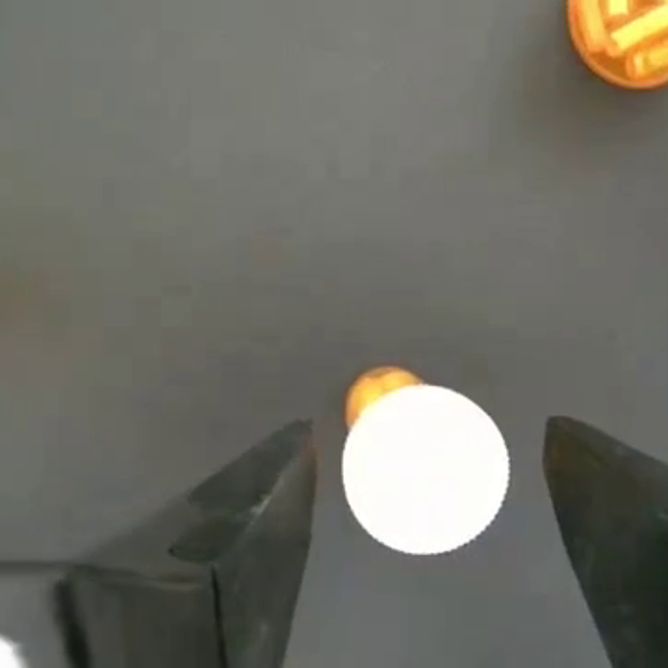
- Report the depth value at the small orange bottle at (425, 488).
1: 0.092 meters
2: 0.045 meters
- 1
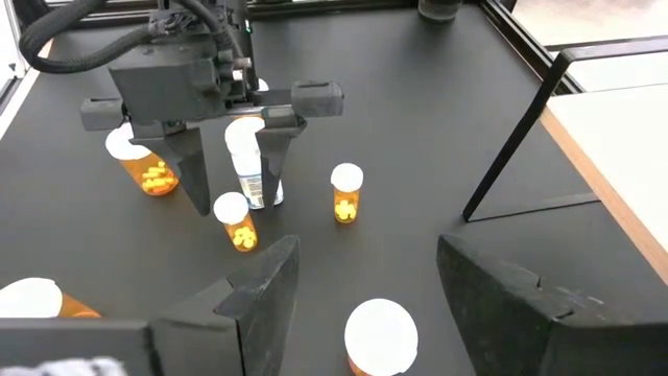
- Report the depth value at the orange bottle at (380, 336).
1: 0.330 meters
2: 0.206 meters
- 2
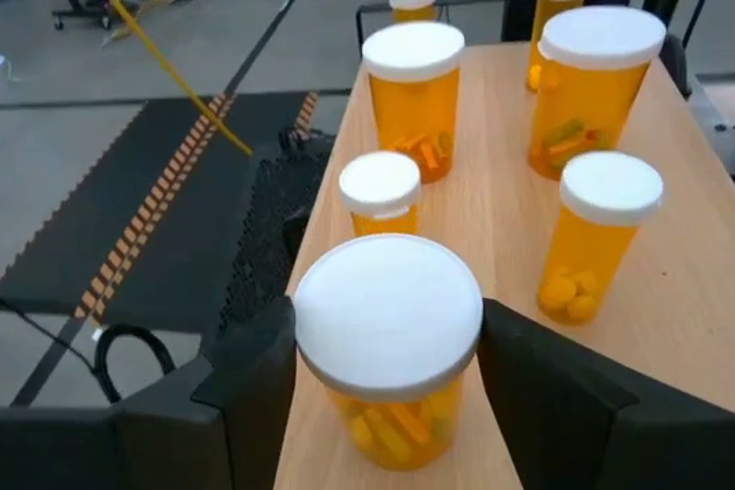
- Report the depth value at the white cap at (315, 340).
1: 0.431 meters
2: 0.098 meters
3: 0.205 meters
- 2
